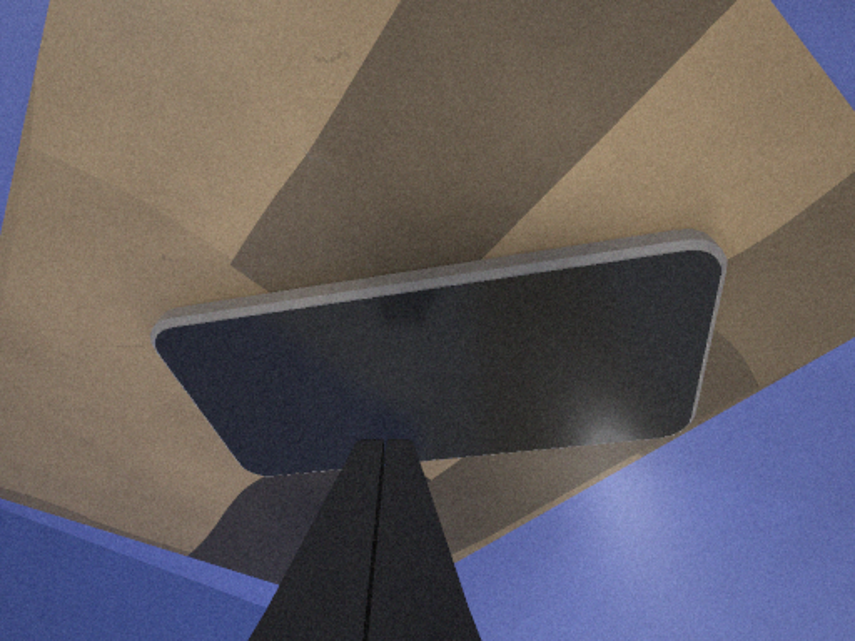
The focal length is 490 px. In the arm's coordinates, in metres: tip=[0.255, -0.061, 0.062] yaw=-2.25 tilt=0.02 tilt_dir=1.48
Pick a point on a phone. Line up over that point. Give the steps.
Phone: at (458, 354)
Where the gripper would land: (394, 372)
Gap right in the image: about 0.019 m
Gap up in the image: about 0.007 m
Image right, in the arm's axes = (cos(yaw), sin(yaw)) = (cos(-2.25), sin(-2.25)) = (-0.628, -0.778)
Image up, in the arm's axes = (-sin(yaw), cos(yaw)) = (0.778, -0.628)
Move = gap right * image right + gap up * image up = 0.019 * (-0.628, -0.778) + 0.007 * (0.778, -0.628) = (-0.006, -0.019) m
Goal = tip + move = (0.255, -0.061) + (-0.006, -0.019) = (0.249, -0.080) m
Distance to move = sqrt((-0.006)^2 + (-0.019)^2) = 0.01992 m
Lined up before the move (within 0.02 m)? 0.01992 < 0.02, so yes
